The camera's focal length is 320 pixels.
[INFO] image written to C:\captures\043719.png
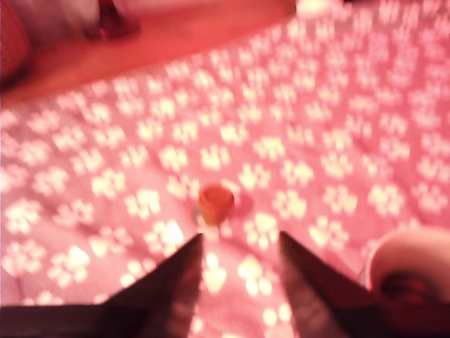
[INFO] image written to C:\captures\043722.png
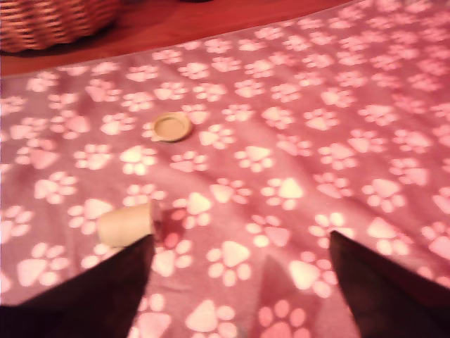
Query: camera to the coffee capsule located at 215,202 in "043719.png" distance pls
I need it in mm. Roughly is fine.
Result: 259 mm.
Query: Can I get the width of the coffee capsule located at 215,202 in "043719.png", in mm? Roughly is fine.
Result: 30 mm.
